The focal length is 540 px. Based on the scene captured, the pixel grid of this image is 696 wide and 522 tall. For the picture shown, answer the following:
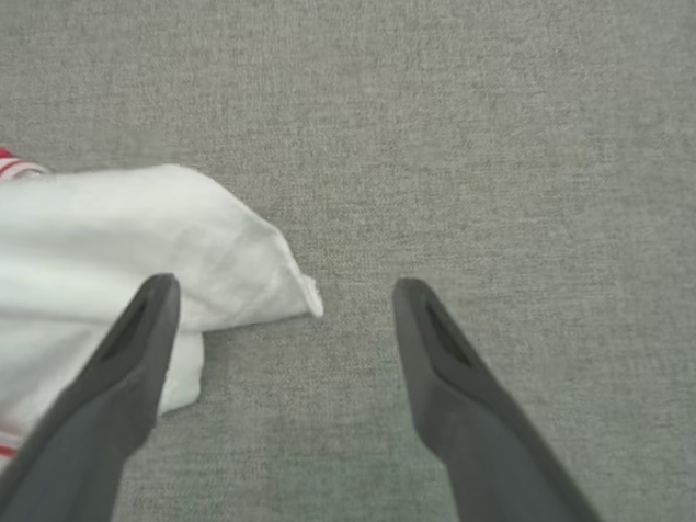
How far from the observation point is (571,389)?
0.16 meters

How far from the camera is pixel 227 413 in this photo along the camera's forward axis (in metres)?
0.15

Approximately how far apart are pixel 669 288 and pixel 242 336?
12.4 centimetres

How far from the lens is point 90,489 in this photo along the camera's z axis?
64 millimetres

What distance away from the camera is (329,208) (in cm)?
16.5

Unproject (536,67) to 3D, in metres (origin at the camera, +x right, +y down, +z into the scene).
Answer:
(0.061, -0.063, 0.183)

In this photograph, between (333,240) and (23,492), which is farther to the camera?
(333,240)

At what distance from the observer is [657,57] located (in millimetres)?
188

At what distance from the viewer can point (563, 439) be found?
15.8cm

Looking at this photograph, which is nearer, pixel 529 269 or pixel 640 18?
pixel 529 269

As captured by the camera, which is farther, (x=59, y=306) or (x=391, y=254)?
(x=391, y=254)

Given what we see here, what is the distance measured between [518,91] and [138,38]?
12.9 centimetres

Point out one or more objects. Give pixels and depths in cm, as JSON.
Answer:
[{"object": "garment", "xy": [27, 276], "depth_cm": 11.6}]

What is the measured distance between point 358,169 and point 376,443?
81mm

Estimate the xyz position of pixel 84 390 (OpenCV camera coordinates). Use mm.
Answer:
(-37, 19, 72)

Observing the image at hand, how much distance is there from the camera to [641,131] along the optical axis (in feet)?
0.59

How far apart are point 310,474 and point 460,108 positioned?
0.395ft

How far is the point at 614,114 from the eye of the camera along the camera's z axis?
181 millimetres
